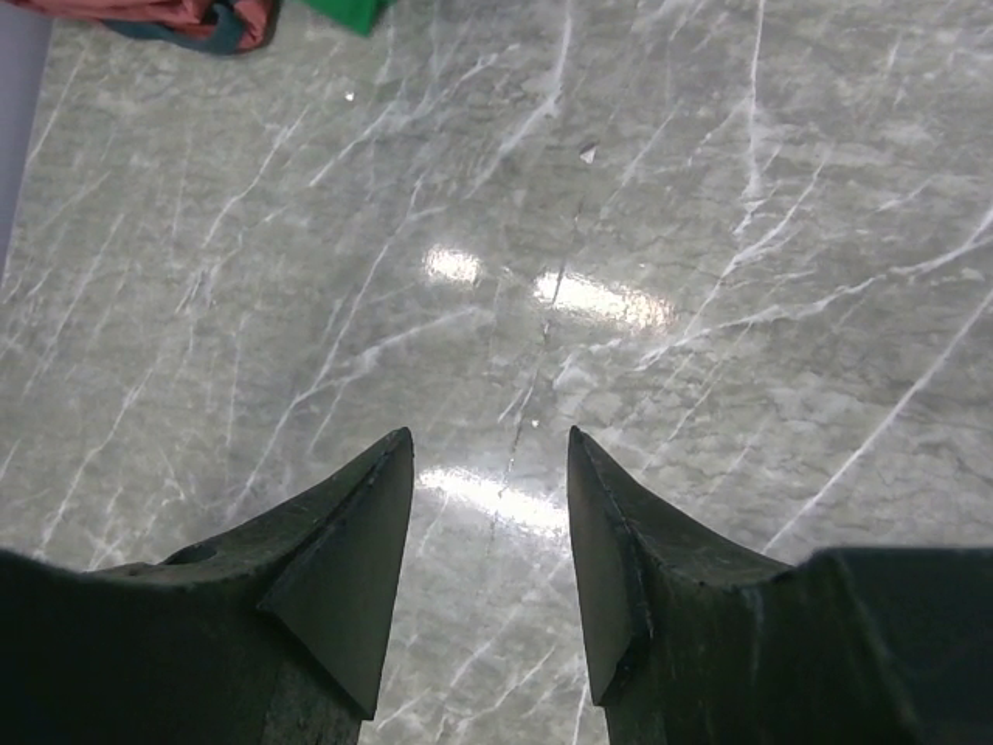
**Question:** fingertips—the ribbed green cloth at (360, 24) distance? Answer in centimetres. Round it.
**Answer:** 37 cm

